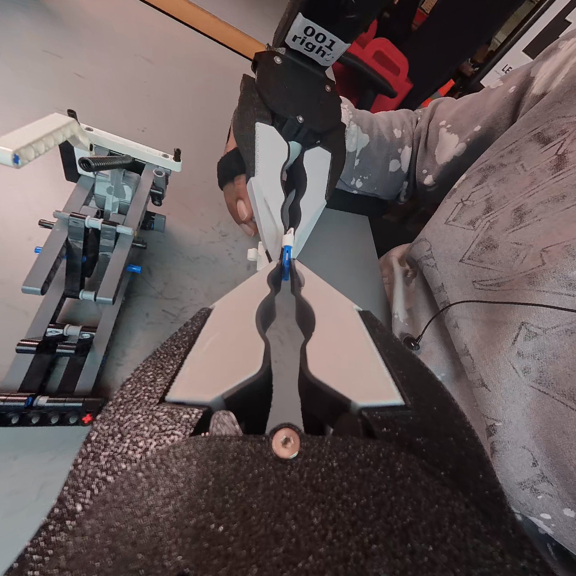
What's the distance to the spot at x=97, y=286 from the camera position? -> around 17.8 centimetres
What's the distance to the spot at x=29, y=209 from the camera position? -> around 18.5 centimetres
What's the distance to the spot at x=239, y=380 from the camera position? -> around 6.9 centimetres
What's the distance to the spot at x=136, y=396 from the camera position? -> around 6.4 centimetres
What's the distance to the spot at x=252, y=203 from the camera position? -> around 17.5 centimetres
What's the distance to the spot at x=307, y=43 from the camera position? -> around 17.1 centimetres
